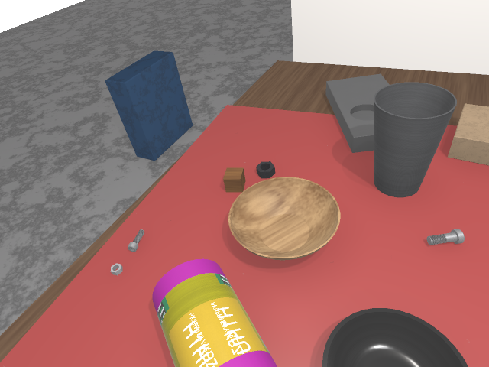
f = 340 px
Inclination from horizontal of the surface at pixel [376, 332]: 45°
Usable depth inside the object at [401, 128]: 3.6 inches
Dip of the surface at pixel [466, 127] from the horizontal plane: 0°
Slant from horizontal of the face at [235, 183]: 90°
